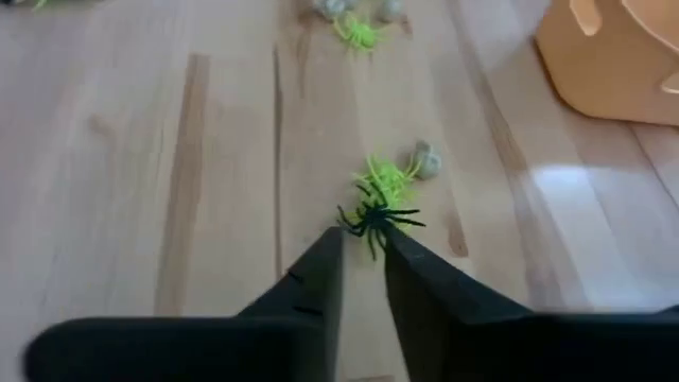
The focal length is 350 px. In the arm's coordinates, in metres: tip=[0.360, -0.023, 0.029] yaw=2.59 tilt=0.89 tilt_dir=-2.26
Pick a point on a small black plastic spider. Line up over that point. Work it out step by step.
Small black plastic spider: pixel (373, 221)
Where the gripper would land: (347, 277)
Offset right in the image ~ 0.011 m
Offset up in the image ~ 0.024 m
Image right, in the arm's axes = (cos(yaw), sin(yaw)) = (cos(2.59), sin(2.59)) = (-0.852, 0.524)
Image up, in the arm's axes = (-sin(yaw), cos(yaw)) = (-0.524, -0.852)
Move = offset right * image right + offset up * image up = 0.011 * (-0.852, 0.524) + 0.024 * (-0.524, -0.852) = (-0.022, -0.015) m
Goal = tip + move = (0.360, -0.023) + (-0.022, -0.015) = (0.338, -0.038) m
Distance to move = sqrt((-0.022)**2 + (-0.015)**2) = 0.027 m
Lined up already (within 0.02 m)? 0.027 >= 0.02, so no
